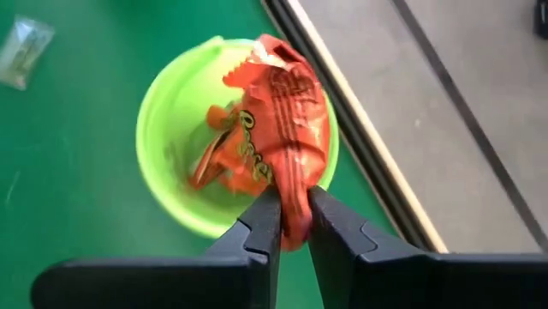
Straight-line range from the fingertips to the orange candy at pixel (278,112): 1.4 inches.
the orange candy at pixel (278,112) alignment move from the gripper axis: Left: 0.3 inches / up: 1.3 inches.
